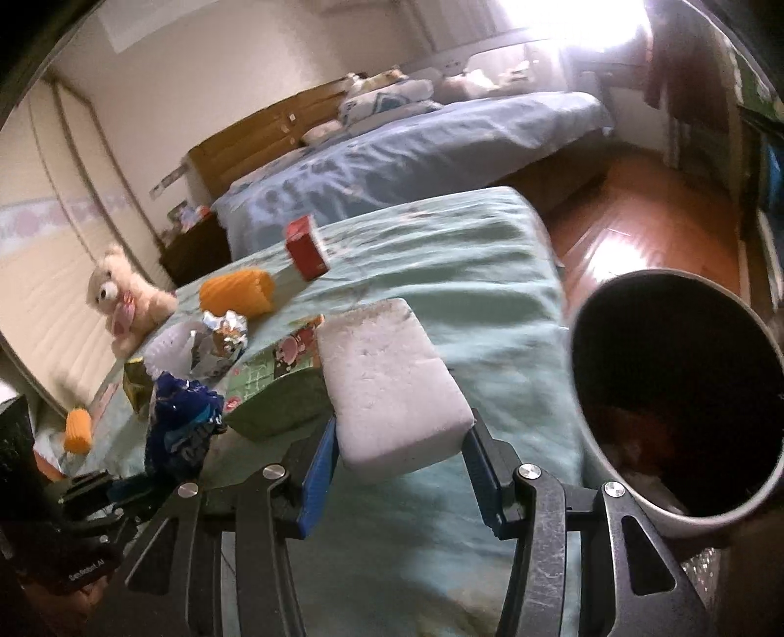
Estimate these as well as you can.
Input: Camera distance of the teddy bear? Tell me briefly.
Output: Roughly 44.5 cm from the viewpoint.
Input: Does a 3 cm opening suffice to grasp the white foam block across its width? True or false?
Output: False.
